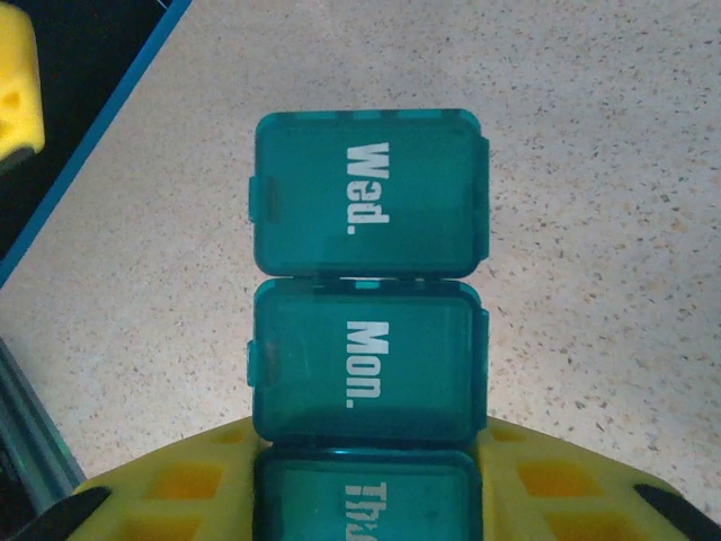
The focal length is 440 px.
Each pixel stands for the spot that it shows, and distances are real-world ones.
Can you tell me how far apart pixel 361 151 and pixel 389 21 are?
0.364 meters

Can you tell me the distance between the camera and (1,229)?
58.4 centimetres

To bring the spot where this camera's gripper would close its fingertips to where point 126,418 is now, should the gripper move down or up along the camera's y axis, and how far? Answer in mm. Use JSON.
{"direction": "down", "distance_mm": 80}

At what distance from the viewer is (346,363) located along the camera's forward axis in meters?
0.074

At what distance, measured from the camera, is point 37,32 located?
0.545m

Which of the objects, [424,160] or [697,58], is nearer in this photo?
[424,160]

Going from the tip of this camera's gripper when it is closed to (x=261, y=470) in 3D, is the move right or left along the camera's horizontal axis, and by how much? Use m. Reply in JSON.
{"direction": "left", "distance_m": 0.018}

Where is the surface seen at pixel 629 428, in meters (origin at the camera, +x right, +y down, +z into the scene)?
(0.119, 0.069, 0.195)

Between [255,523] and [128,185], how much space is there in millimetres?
501

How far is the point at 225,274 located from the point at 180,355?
0.073m

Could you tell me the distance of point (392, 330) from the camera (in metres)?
0.073

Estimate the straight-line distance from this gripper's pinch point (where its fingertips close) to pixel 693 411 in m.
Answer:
0.170

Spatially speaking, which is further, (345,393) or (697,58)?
(697,58)

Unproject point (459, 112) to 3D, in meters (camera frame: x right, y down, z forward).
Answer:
(0.016, -0.027, 0.074)

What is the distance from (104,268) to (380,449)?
0.459 meters

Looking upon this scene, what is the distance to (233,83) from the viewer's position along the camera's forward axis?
0.460m

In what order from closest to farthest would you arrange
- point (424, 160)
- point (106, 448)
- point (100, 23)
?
point (424, 160) → point (106, 448) → point (100, 23)

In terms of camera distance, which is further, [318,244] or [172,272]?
[172,272]

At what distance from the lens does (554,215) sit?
24.6cm

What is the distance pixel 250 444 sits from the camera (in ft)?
0.251

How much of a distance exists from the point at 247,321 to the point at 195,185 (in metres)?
0.173

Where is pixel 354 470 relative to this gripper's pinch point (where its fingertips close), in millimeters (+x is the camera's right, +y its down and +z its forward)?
(-3, -2, -20)

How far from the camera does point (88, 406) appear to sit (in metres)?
0.378

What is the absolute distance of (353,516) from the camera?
7.3cm

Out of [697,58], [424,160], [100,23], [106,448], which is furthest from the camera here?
[100,23]

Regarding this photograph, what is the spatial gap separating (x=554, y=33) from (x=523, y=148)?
0.296ft

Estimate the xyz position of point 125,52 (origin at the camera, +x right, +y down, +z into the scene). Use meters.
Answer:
(-0.337, -0.318, 0.623)
